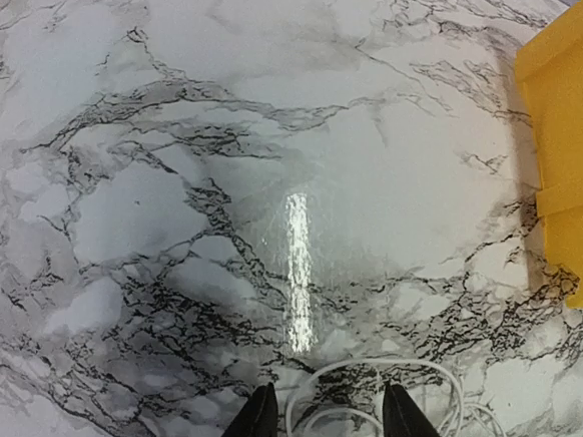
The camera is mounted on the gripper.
[request] Which direction, up or down in its own view, must the hand go to point right at the yellow plastic bin at [577, 70]? Tell me briefly.
[reply] Head up to aim at the yellow plastic bin at [577, 70].
[request] Along the approach axis only, how far from the fingertips to the yellow plastic bin at [577, 70]? Roughly is fine. Tell me briefly.
[reply] Still 91 mm.
[request] Where does the yellow plastic bin at [577, 70] sit, left or right, with respect to the gripper? Tell me briefly.
[reply] For the yellow plastic bin at [577, 70], it's right.
